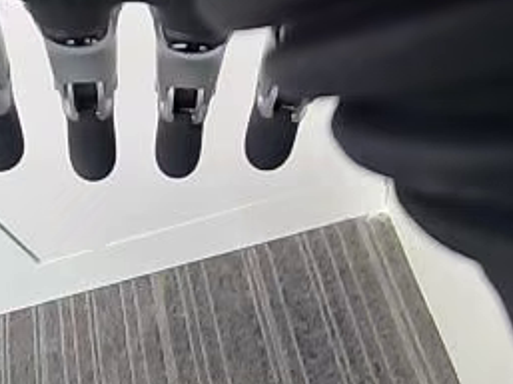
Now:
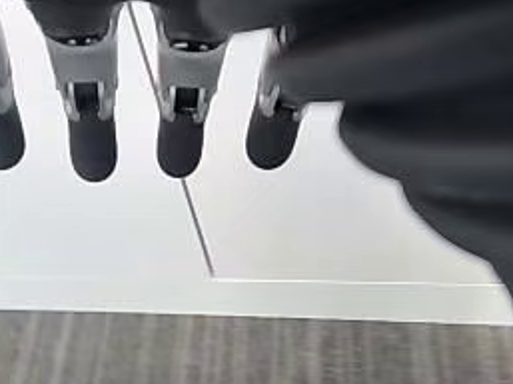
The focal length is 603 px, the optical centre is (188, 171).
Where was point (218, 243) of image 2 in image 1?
[23, 228]
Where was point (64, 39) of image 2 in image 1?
on the gripper
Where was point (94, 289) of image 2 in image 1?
out of view
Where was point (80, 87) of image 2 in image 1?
on the gripper
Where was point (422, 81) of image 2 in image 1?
on the gripper
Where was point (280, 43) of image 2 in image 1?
on the gripper
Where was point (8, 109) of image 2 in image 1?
on the gripper
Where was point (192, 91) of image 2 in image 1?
on the gripper
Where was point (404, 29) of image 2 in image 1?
on the gripper
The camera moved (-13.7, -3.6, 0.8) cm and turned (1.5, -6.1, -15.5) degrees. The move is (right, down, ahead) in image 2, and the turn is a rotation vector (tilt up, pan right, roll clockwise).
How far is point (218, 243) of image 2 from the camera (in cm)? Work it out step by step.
Same point in image 1: (23, 228)
Lens distortion: small
Corrected for the turn = (23, 228) rotated by (-1.5, 6.1, 15.5) degrees = (78, 206)
Disparity in x = 78 - 218 = -140 px
Pixels from centre = 78 - 188 = -110 px
Depth = (focal length * move right - pixels from centre * move ahead) / disparity = (603 * (-13.7) - (-110) * 0.8) / (-140) = (-8261.1 - (-88)) / (-140) = -8173.1 / (-140) = 58.4 cm
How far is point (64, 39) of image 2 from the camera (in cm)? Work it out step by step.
Same point in image 1: it moves with the camera, so can't triangulate
Depth by eye: about 13.0 cm
